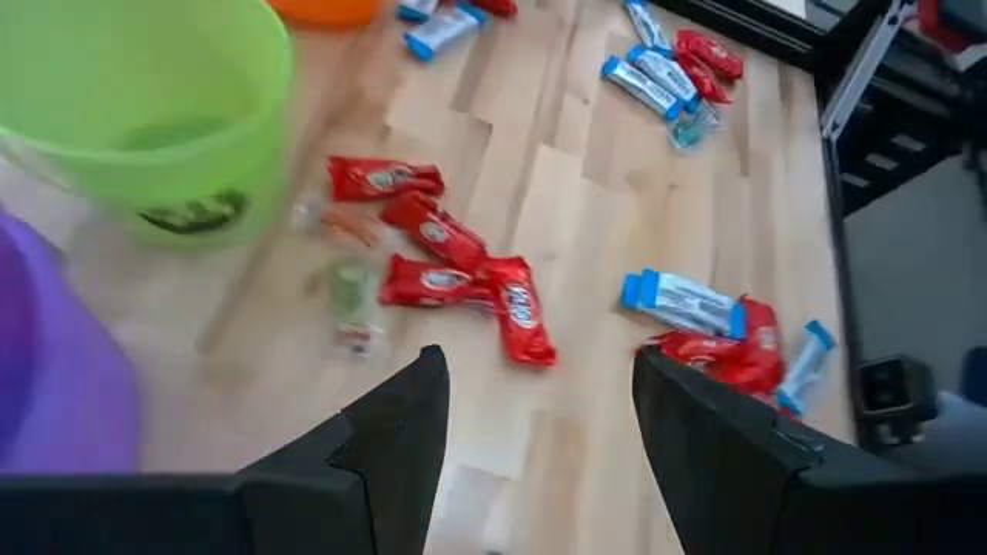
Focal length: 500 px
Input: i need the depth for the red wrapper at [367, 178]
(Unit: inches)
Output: Its depth is about 14.5 inches.
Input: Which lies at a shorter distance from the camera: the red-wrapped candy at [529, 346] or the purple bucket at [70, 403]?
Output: It's the purple bucket.
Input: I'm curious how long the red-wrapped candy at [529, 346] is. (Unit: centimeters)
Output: I'd say 7.9 centimeters.
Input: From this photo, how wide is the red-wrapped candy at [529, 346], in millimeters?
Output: Around 32 millimeters, I'd say.
